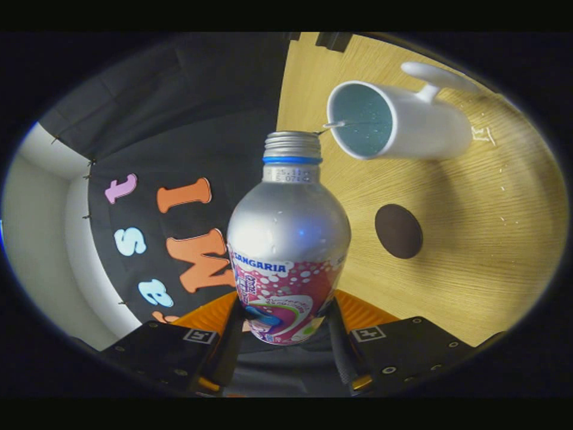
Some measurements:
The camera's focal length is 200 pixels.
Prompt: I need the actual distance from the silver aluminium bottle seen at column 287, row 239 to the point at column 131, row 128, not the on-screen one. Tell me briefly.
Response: Around 1.024 m, point to point.

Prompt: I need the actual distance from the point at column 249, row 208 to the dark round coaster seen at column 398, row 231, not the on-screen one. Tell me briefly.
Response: Around 0.230 m, point to point.

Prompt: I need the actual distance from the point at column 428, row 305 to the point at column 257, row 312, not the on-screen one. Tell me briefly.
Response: Around 0.245 m, point to point.

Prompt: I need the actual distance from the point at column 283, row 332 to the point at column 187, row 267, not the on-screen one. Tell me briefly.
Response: Around 0.879 m, point to point.

